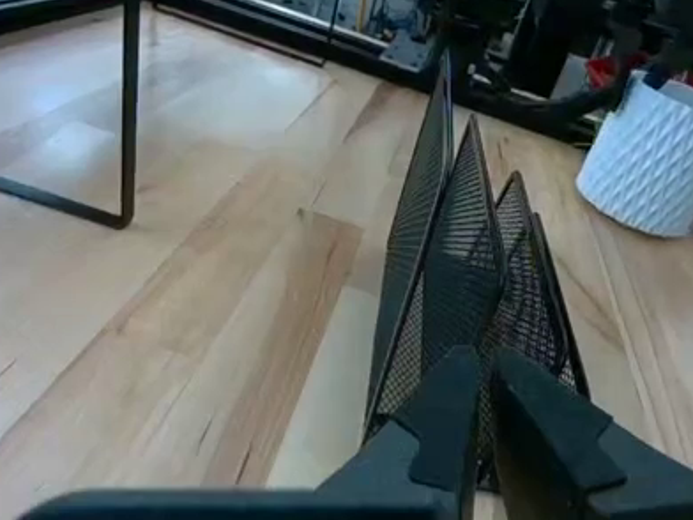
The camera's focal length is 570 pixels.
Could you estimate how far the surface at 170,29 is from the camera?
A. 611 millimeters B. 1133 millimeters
A.

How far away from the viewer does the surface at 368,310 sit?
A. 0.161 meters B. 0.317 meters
B.

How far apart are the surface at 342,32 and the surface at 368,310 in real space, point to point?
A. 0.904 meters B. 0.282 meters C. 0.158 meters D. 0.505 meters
D.

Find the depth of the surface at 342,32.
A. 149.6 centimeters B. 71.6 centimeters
B.

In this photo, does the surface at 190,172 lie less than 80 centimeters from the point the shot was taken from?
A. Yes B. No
A.

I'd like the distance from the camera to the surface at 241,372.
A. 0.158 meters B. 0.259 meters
B.

